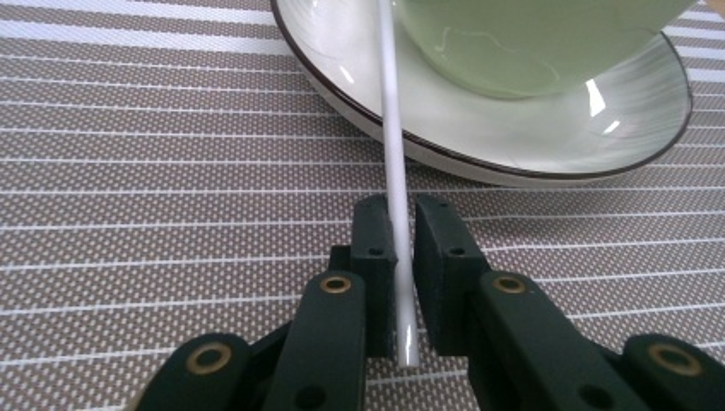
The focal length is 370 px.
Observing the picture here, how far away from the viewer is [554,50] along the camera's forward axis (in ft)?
0.401

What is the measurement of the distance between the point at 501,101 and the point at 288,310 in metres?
0.123

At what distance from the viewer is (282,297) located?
11.2 cm

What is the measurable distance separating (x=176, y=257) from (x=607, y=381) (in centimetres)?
11.1

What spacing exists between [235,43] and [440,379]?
161 millimetres

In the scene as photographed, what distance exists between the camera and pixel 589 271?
0.134 m

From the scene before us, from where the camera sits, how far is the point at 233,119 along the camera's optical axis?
0.146 meters

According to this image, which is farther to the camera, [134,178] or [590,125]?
[590,125]

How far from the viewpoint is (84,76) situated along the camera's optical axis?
145mm

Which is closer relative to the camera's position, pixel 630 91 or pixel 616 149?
pixel 616 149

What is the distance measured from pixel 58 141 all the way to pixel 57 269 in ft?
0.163

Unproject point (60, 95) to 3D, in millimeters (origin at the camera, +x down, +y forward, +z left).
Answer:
(-42, 139, 114)

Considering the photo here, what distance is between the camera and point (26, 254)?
10.7 cm

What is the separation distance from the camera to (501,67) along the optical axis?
0.137 meters

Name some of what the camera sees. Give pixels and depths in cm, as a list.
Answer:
- bowl [530, 41]: 12.1 cm
- mat [170, 170]: 12.9 cm

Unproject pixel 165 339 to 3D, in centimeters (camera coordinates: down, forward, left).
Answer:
(3.7, 10.1, 5.4)

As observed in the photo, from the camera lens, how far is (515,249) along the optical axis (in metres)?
0.134
